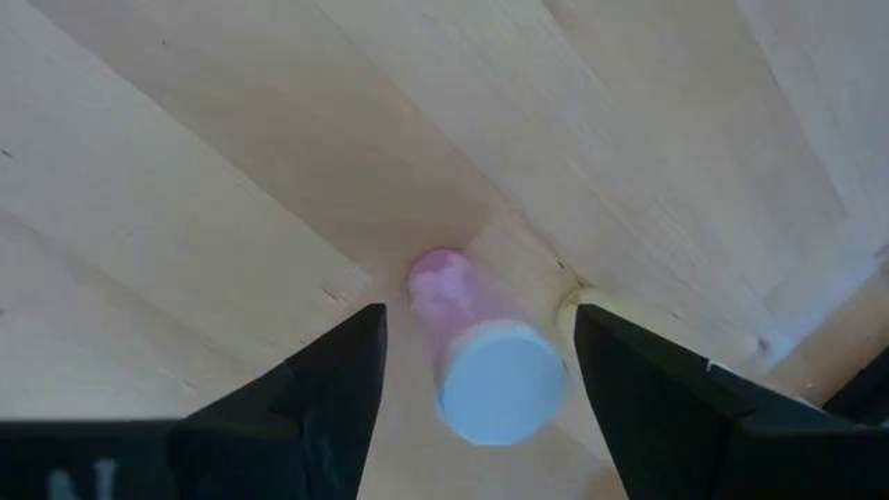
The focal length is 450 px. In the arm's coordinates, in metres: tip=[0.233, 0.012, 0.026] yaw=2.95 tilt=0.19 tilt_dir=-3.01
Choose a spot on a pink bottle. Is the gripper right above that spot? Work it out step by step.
Pink bottle: pixel (502, 374)
Going straight down, the gripper lands at: (487, 324)
Error right in the picture ≈ -0.003 m
Error up in the picture ≈ 0.000 m
Picture right, in the arm's axes = (cos(yaw), sin(yaw)) = (cos(2.95), sin(2.95)) = (-0.982, 0.190)
Picture up, in the arm's axes = (-sin(yaw), cos(yaw)) = (-0.190, -0.982)
Move = error right · picture right + error up · picture up = -0.003 · (-0.982, 0.190) + 0.000 · (-0.190, -0.982) = (0.003, -0.001) m
New position = tip + move = (0.233, 0.012) + (0.003, -0.001) = (0.236, 0.011) m
Length of the move = √(0.003² + (-0.001)²) = 0.003 m
Lined up (within 0.02 m)? 0.003 < 0.02, so yes
